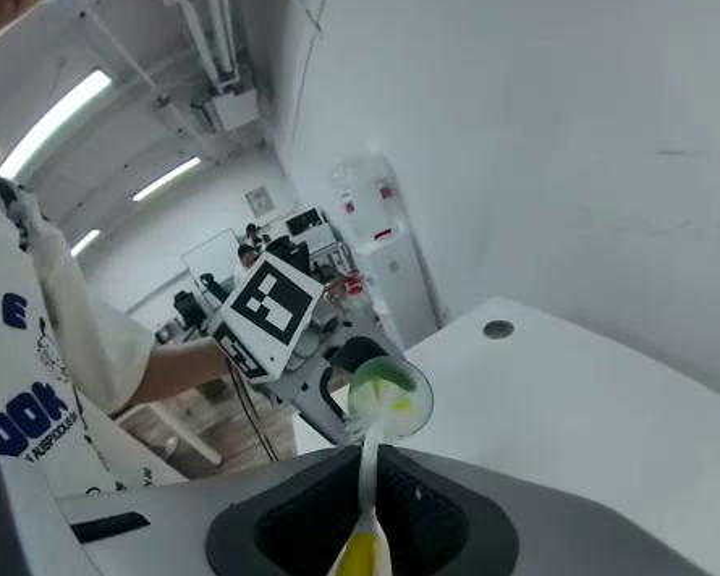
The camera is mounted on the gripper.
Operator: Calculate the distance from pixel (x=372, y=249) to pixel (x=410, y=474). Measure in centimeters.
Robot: Estimated: 124.5 centimeters.
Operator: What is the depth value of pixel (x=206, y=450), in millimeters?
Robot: Looks like 1424 millimeters.
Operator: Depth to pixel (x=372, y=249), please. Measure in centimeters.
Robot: About 128.6 centimeters.
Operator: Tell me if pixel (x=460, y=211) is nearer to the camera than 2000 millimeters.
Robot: Yes
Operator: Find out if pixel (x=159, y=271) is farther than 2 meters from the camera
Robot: Yes
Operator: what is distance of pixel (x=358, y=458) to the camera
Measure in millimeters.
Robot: It's about 88 millimeters away.
